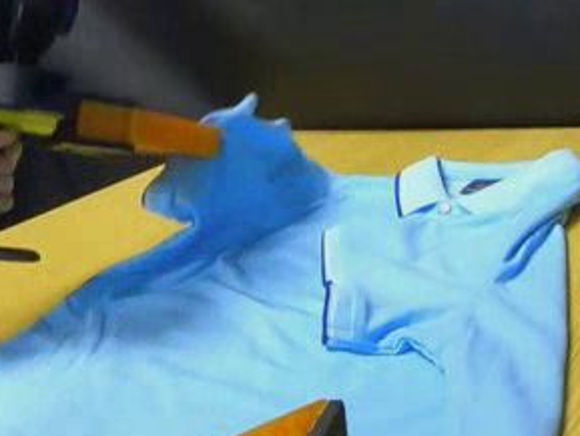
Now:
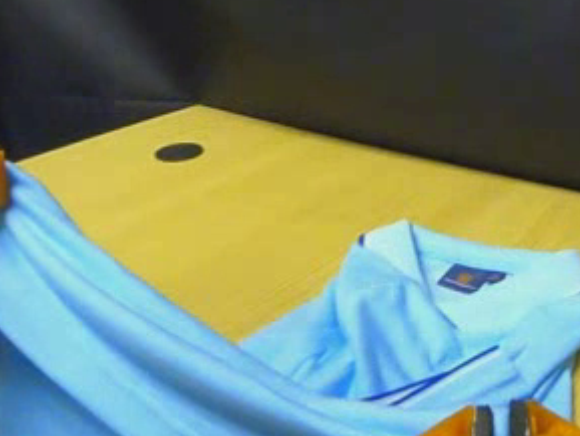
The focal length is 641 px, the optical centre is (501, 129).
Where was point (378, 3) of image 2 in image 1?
out of view
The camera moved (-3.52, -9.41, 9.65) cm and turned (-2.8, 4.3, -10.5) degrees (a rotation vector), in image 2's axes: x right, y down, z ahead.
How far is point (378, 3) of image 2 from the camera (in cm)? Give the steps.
Same point in image 1: out of view, so can't triangulate
Estimated depth ≈ 59.1 cm
